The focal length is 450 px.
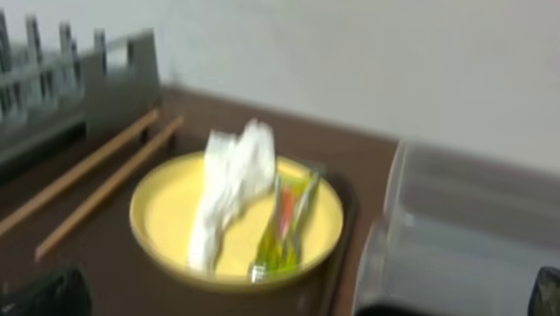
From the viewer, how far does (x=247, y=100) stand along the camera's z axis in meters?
0.664

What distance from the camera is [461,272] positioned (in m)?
0.373

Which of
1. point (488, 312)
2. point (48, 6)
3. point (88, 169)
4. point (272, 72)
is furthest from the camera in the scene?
point (48, 6)

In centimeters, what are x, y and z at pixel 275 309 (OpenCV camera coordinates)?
(-0.3, 11.0, 33.0)

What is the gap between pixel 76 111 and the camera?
19.19 inches

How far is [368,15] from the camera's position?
0.562 meters

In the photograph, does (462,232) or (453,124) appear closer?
(462,232)

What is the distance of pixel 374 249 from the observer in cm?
39.9

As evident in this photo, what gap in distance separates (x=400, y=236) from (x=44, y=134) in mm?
358

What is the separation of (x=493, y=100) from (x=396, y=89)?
0.122 metres

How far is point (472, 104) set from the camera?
562 mm

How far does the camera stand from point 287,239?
1.266 feet

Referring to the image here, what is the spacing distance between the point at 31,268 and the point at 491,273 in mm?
365

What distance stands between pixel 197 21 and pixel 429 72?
1.084ft

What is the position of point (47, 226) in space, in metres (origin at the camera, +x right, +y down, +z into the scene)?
(-0.192, 0.057, 0.383)

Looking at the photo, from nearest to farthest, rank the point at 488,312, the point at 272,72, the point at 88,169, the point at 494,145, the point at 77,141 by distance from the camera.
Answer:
the point at 488,312, the point at 88,169, the point at 77,141, the point at 494,145, the point at 272,72

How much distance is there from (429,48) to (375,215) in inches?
9.51

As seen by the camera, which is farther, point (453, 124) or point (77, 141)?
point (453, 124)

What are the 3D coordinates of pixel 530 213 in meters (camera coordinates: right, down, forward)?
(0.211, 0.046, 0.365)

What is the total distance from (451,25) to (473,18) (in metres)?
0.026

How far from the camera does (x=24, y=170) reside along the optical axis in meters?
0.434

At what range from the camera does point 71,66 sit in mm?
474

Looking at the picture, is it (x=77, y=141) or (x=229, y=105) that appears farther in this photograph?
(x=229, y=105)
